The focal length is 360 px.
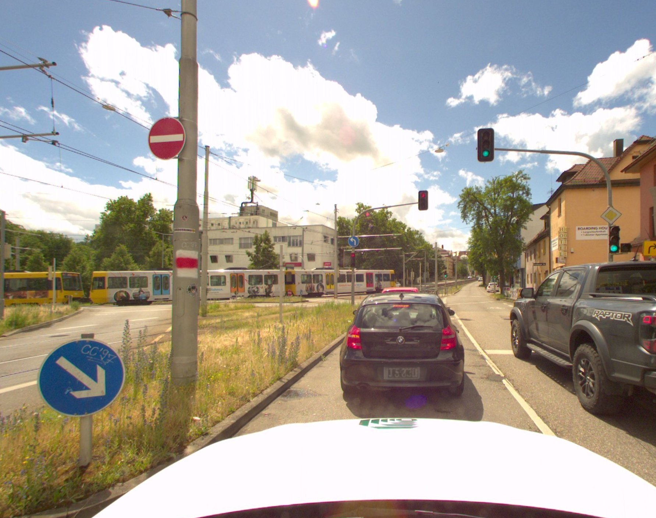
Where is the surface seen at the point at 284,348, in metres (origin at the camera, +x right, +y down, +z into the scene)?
(-0.76, 1.65, 6.71)

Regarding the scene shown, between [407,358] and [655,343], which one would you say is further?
[407,358]

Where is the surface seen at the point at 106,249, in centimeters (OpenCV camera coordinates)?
(-4140, -150, 7619)

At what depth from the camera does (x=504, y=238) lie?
33726 mm

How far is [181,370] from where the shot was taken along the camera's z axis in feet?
16.9

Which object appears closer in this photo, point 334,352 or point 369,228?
point 334,352

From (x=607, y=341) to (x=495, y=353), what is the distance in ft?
13.3

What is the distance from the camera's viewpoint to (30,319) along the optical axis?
1501 centimetres

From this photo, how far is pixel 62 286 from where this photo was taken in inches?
1466

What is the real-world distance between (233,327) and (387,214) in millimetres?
68995

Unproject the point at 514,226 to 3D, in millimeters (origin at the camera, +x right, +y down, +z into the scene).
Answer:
(19256, -3321, 34606)

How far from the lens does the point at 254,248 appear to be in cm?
6624

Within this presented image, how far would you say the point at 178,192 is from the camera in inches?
218

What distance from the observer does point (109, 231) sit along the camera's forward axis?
76.4 meters

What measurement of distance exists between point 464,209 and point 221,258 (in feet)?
185

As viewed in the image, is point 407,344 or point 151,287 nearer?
point 407,344

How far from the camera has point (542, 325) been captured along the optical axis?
5.57 meters

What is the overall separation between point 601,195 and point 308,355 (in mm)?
26714

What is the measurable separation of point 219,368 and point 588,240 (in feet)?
89.0

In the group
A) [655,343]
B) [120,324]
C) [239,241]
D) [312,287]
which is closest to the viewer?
[655,343]

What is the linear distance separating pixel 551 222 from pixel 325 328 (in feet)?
88.1

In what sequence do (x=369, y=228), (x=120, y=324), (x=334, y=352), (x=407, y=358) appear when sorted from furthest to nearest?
1. (x=369, y=228)
2. (x=120, y=324)
3. (x=334, y=352)
4. (x=407, y=358)

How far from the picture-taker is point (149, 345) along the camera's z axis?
10.3 meters
